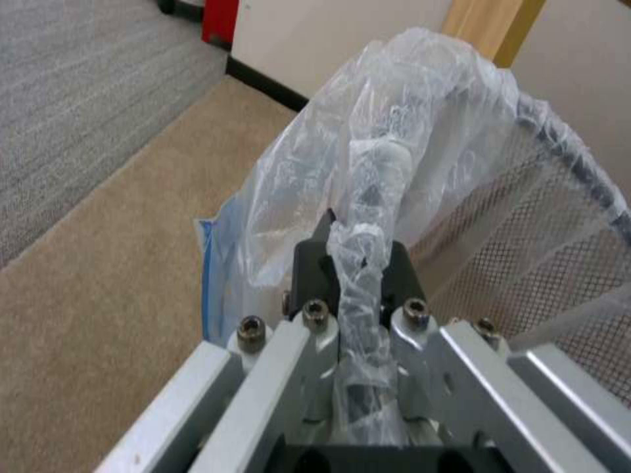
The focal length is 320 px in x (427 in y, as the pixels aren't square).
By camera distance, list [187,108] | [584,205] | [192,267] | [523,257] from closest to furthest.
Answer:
1. [584,205]
2. [523,257]
3. [192,267]
4. [187,108]

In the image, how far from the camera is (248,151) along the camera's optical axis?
0.875 metres

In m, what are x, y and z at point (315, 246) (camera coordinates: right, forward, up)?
(0.000, 0.116, -0.002)

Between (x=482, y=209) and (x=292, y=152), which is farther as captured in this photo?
(x=482, y=209)

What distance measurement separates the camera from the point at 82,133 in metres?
0.680

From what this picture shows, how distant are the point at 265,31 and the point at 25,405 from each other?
0.957 meters

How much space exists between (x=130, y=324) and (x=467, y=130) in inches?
19.32

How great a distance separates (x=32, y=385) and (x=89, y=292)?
119 millimetres

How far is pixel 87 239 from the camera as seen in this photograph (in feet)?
1.739

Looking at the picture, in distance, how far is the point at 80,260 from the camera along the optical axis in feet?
1.651

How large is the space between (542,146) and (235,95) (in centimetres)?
101.2

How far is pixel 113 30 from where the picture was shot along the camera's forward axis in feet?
3.380

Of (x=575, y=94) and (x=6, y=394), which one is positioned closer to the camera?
(x=6, y=394)

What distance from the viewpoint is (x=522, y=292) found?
0.207 meters

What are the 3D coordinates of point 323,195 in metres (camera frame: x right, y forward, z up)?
(0.003, 0.135, 0.013)

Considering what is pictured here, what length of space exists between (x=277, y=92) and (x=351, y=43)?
0.929 ft

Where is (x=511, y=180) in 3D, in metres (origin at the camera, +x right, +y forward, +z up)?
(0.112, 0.182, 0.024)

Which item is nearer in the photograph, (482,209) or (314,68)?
(482,209)

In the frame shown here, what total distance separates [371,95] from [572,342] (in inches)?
6.97

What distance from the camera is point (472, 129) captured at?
148mm

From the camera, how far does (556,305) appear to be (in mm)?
199

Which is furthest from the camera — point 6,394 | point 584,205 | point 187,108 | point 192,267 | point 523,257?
point 187,108

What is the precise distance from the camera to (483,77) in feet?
0.463
